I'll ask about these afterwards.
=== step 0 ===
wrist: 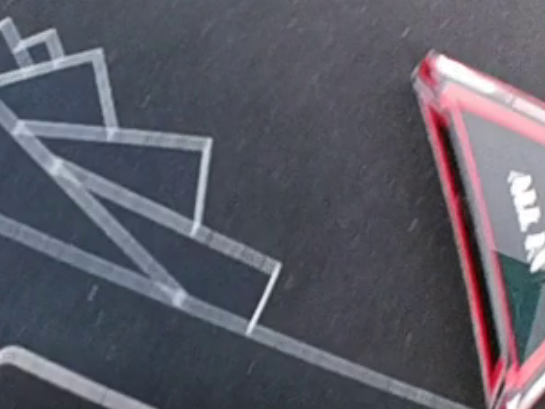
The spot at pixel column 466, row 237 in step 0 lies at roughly 11cm from the camera.
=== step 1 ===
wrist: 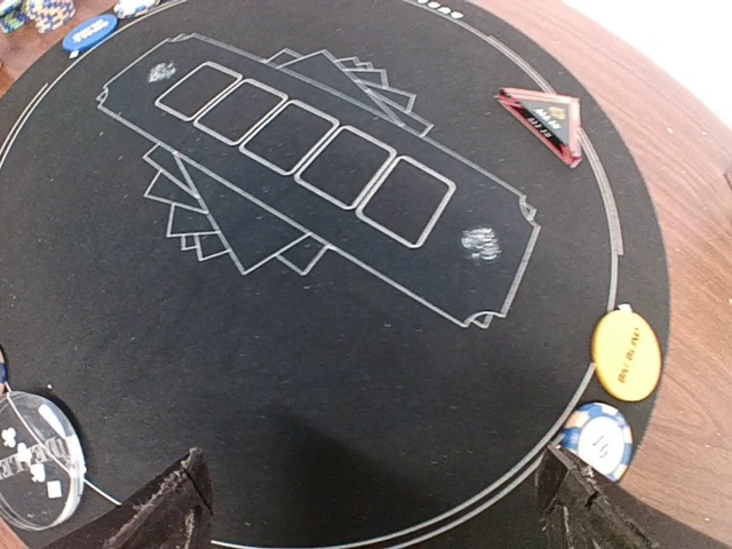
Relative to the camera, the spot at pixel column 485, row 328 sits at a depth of 17cm.
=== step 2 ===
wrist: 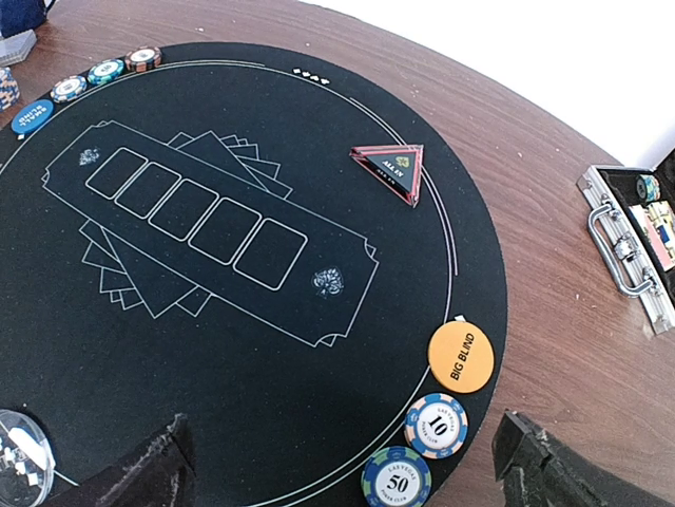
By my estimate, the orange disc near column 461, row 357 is 22cm from the camera.
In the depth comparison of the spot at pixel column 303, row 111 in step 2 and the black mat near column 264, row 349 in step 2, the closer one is the black mat near column 264, row 349 in step 2.
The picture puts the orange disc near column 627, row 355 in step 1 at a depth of 17cm.
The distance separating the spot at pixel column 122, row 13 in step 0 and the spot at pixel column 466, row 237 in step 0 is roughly 8cm.
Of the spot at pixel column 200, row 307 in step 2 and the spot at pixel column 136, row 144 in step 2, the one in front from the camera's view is the spot at pixel column 200, row 307 in step 2.
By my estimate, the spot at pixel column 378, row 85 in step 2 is 36cm from the camera.
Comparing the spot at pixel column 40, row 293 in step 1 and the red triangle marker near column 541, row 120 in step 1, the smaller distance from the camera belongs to the spot at pixel column 40, row 293 in step 1.
